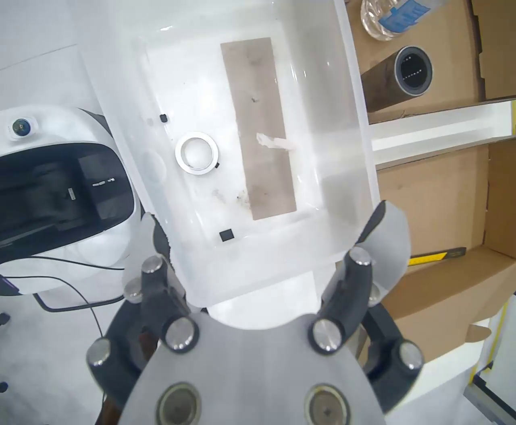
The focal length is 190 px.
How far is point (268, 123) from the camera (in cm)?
23.7
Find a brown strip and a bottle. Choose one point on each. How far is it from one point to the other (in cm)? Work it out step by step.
Brown strip: at (250, 59), depth ≈ 21.8 cm
Bottle: at (385, 19), depth ≈ 19.8 cm
Difference in the image plane ≈ 15.8 cm
Depth difference = 21.8 - 19.8 = 2.0 cm
Straight-line distance = √(difference in the image plane² + depth difference²) = √(15.8² + 2.0²) = 15.9 cm
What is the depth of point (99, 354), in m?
0.06
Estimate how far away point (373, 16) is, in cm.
20.5
